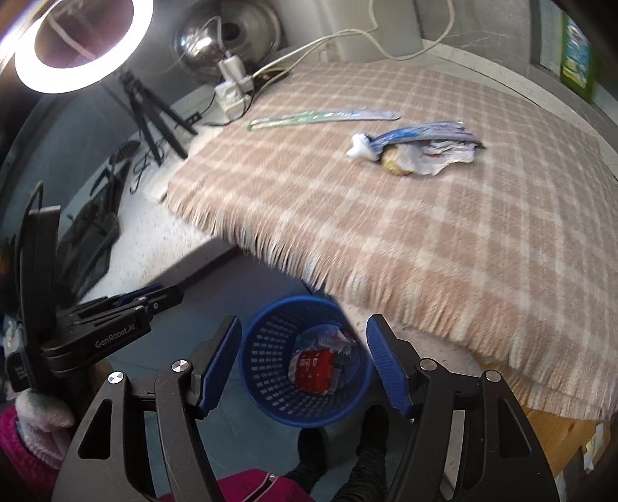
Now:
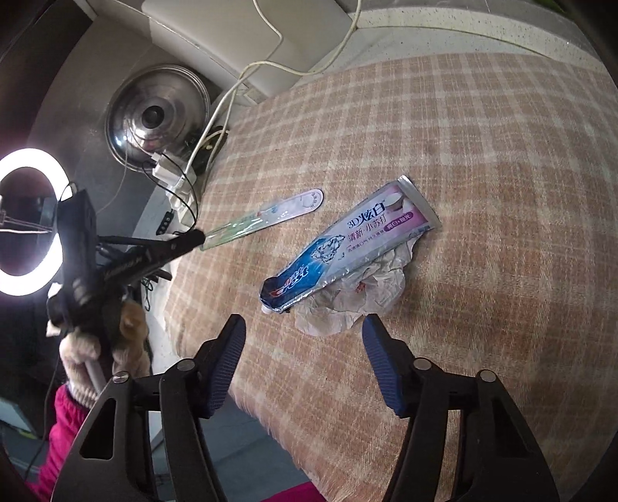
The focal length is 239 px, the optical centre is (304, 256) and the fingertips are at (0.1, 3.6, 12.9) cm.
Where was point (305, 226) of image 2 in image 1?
[384, 124]
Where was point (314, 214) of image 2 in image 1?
[393, 121]
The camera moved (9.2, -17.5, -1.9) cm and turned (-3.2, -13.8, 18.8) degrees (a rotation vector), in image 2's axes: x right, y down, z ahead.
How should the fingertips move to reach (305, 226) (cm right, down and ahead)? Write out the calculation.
In image 1: (384, 124)
Lens distortion: too large to triangulate
Depth ≈ 23.1 cm
Right of the camera = (x − centre x) × depth / focal length = (305 − 304) × 23.1 / 239 = 0.1 cm
Down from the camera = (y − centre y) × depth / focal length = (226 − 256) × 23.1 / 239 = -2.9 cm
Offset = (right, down, depth) − fingertips = (0.1, -2.9, 23.1) − (0.1, 3.6, 12.9) = (0.0, -6.5, 10.2) cm
Between the fingers? no
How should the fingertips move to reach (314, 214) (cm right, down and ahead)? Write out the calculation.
In image 1: (393, 121)
Lens distortion: too large to triangulate
Depth ≈ 22.9 cm
Right of the camera = (x − centre x) × depth / focal length = (314 − 304) × 22.9 / 239 = 1.0 cm
Down from the camera = (y − centre y) × depth / focal length = (214 − 256) × 22.9 / 239 = -4.0 cm
Offset = (right, down, depth) − fingertips = (1.0, -4.0, 22.9) − (0.1, 3.6, 12.9) = (0.9, -7.6, 10.0) cm
Between the fingers? no
